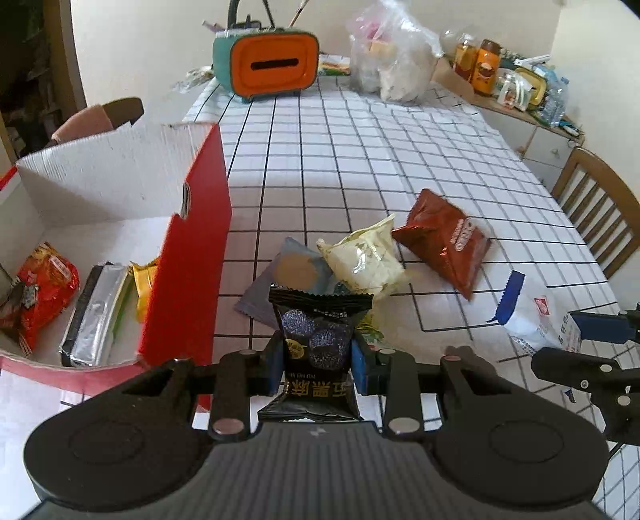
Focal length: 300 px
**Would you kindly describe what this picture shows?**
A black gripper is positioned over a table with a grid-patterned covering, on which several small packets lie beside an open box holding more packets.

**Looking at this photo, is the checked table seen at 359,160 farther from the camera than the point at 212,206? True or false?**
true

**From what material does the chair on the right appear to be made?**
Brown wood

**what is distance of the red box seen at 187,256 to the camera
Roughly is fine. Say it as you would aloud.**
seventeen centimetres

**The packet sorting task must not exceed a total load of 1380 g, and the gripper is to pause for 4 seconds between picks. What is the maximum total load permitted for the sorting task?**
The maximum total load permitted is 1380 g.

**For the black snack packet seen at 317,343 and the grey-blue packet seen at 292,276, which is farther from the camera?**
the grey-blue packet

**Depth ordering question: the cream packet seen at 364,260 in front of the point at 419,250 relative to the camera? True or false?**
true

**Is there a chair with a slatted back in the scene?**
Yes, a chair with a slatted back stands on the right side.

